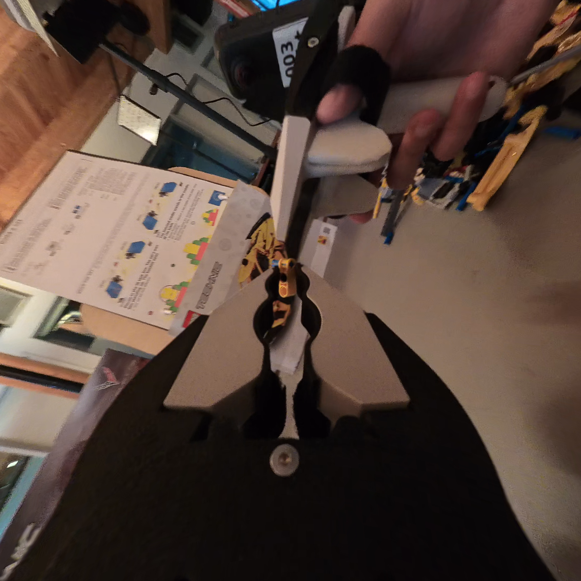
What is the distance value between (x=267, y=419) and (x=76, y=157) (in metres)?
0.631

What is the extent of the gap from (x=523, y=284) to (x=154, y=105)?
514.2cm

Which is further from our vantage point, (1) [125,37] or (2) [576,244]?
(1) [125,37]

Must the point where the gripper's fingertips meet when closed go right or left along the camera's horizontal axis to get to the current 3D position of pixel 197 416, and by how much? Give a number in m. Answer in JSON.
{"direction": "left", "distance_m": 0.023}

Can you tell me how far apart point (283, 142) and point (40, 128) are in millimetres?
4616

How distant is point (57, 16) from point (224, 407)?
858 mm

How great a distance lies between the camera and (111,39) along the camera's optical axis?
341.4 cm

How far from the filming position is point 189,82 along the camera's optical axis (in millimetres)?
4074

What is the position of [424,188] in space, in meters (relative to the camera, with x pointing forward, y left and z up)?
(0.248, -0.136, 0.104)

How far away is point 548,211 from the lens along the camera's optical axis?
15.1cm

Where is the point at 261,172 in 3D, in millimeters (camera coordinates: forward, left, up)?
(1993, 239, 964)

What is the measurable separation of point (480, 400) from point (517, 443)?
2.4 cm

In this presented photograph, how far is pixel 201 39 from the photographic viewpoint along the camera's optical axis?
4.265m

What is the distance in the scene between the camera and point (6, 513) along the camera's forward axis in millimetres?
2720

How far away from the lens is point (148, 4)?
3365 mm

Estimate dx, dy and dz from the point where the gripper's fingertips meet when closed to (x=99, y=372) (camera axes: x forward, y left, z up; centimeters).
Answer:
(19.6, 27.4, -13.1)

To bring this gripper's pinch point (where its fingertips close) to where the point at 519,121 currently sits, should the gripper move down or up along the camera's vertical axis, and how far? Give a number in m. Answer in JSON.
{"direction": "up", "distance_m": 0.115}

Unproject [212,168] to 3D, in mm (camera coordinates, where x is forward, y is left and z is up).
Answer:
(4049, 1289, 2023)

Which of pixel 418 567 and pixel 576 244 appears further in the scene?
pixel 576 244

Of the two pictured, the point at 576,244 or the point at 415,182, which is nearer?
the point at 576,244

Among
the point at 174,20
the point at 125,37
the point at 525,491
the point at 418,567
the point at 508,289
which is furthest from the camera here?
the point at 174,20

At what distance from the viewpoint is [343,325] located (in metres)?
0.090

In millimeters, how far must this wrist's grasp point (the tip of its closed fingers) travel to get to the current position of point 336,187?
70

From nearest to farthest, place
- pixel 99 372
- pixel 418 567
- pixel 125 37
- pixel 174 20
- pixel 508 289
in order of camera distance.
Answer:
1. pixel 418 567
2. pixel 508 289
3. pixel 99 372
4. pixel 125 37
5. pixel 174 20

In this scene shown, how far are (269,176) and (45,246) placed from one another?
6.136 feet

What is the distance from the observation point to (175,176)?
46.9cm

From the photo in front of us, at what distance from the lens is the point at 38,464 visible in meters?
2.837
